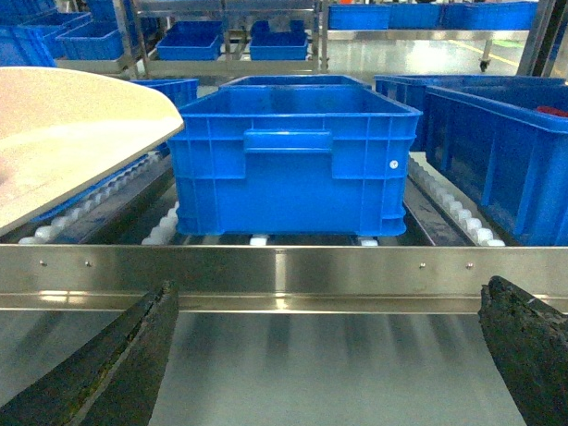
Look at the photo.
Would you say the spot at pixel (5,159) lies more than 180mm from where the camera is? Yes or no?
Answer: yes
Where along the depth axis is the spot at pixel (191,275), counting from the camera? A rough figure will do.
Answer: 437mm
Camera-to-spot at pixel (84,153) range? A rough figure will do.
Answer: 325mm
is the blue crate at (290,160) behind the spot at pixel (111,103) depth-wise
Yes or no?
Answer: yes
Depth of the spot at pixel (344,139) from the viewer? A rough figure will do.
Answer: 449mm
Depth to the spot at pixel (426,279), please. A rough figure will do.
Answer: 438mm
Give me the direct distance from the spot at pixel (420,306) to the blue crate at (290,160). A rough figure will do.
Answer: 240mm
